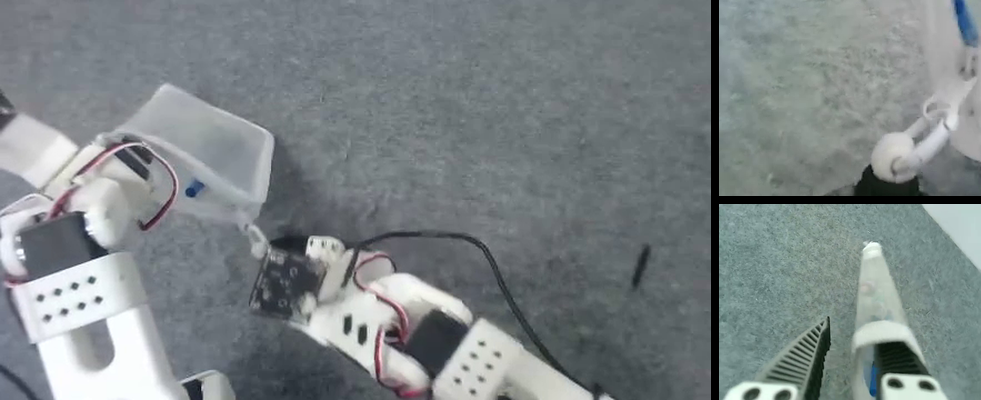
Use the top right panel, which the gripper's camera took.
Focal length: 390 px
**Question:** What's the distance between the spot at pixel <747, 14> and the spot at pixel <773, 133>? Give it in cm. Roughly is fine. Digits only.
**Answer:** 9

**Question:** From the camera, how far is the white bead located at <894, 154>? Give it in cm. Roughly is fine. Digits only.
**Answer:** 12

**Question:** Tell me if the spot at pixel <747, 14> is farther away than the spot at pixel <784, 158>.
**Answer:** yes

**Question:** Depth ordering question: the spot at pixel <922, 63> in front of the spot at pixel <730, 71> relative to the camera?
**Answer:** no

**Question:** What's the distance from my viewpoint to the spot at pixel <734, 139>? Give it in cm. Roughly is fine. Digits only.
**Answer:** 23

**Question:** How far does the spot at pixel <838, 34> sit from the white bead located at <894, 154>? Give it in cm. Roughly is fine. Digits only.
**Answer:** 19

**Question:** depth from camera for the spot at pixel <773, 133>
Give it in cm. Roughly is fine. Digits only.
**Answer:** 24

